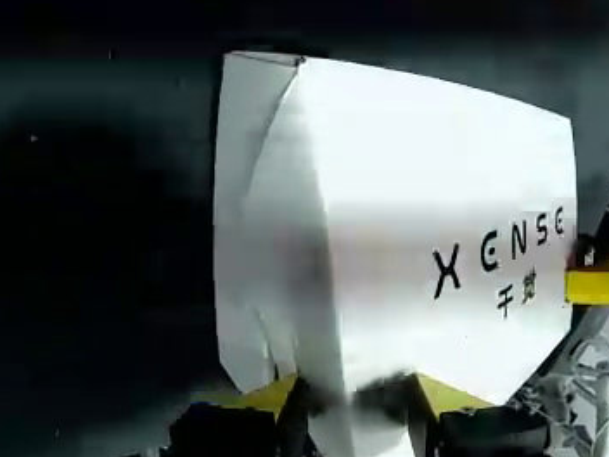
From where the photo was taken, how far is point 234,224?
0.12m

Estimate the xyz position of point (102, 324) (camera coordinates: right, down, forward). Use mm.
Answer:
(-86, 38, 133)

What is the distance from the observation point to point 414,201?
10.4cm

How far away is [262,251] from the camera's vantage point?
0.11m

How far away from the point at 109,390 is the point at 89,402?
0.048 feet

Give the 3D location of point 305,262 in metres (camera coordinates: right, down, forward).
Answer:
(0.000, 0.009, 0.099)

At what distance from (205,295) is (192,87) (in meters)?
0.09

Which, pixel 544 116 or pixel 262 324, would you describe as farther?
pixel 544 116

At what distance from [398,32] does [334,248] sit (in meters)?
0.11

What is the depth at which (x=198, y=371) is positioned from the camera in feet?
0.56

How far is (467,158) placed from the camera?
11.6cm

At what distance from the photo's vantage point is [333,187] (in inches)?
3.58

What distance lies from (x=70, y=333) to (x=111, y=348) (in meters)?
0.02

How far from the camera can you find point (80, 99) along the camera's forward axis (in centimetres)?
9.5

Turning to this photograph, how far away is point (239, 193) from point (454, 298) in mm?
81

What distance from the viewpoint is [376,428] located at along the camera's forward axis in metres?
0.10

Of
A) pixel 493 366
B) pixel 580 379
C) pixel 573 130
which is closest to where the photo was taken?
pixel 493 366

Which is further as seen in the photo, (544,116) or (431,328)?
(544,116)

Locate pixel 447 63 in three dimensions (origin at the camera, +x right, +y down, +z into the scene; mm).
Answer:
(69, -85, 161)

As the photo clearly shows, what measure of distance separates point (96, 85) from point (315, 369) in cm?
11.2

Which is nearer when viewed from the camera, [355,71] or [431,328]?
[355,71]

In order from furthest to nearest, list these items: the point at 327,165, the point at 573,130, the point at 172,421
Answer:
the point at 573,130
the point at 172,421
the point at 327,165

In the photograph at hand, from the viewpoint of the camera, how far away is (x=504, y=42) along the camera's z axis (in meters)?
0.17
